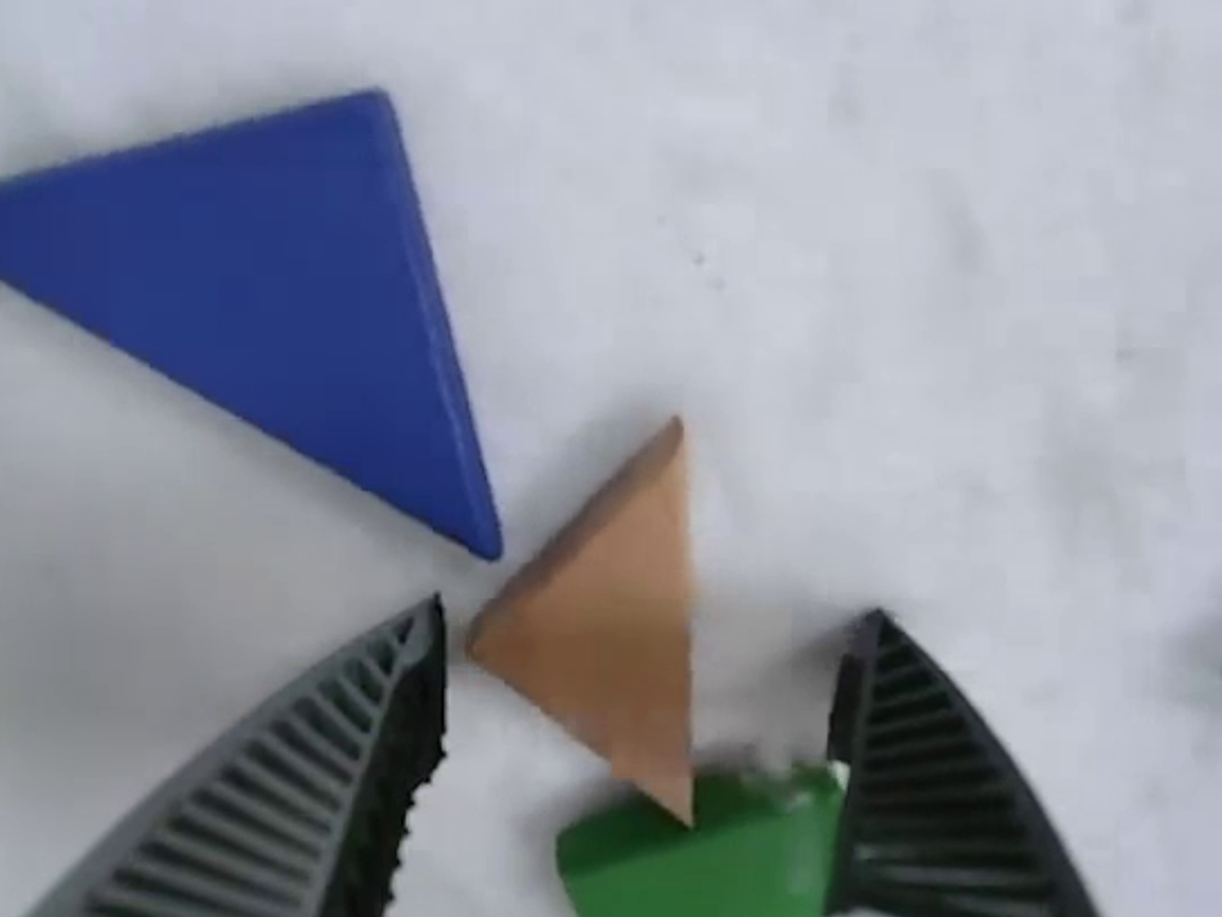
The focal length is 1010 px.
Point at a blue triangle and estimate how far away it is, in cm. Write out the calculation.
Pixel: (247, 254)
Edges: (194, 389), (363, 93)
Span in the image = sqrt((363 - 194)**2 + (389 - 93)**2) = 341 px
Actual span ~ 3.1 cm
Depth = focal length * actual span / span in the image = 1010 * 3.1 / 341 = 9.2 cm
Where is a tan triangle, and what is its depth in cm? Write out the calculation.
Pixel: (586, 628)
Edges: (476, 622), (689, 622)
Span in the image = 689 - 476 = 213 px
Actual span ~ 2.3 cm
Depth = focal length * actual span / span in the image = 1010 * 2.3 / 213 = 10.9 cm
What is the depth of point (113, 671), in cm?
11.7
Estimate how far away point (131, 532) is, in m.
0.110
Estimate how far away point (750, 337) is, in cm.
10.1
